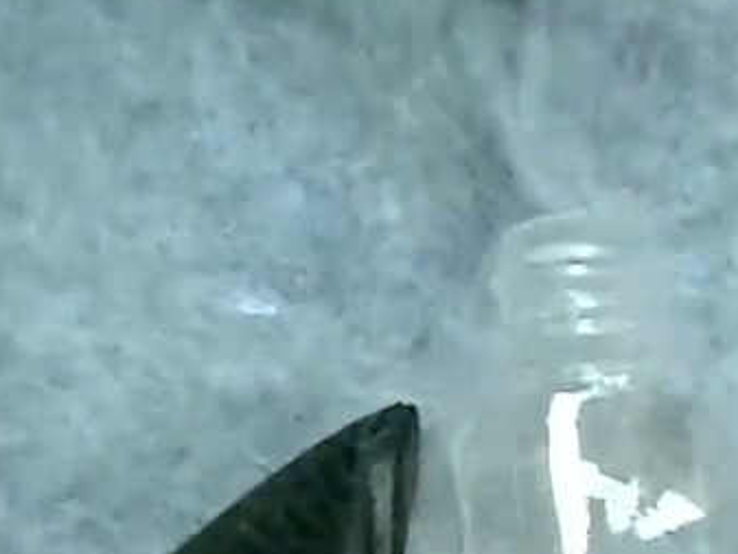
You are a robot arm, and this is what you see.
What's the camera's distance to the spot at pixel x=62, y=377? (in metres) Round it. Answer in JSON.
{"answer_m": 0.14}
Has the spot at pixel x=31, y=358 got more than 0.22 meters of space between it and the camera? Answer in JSON.
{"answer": false}
So how far is the spot at pixel x=62, y=377 from the spot at pixel x=399, y=114? (in metres) Round it. Answer in JSON.
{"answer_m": 0.06}
What is the depth value of the spot at pixel x=474, y=257? (in metres) Round it. Answer in JSON.
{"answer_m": 0.13}
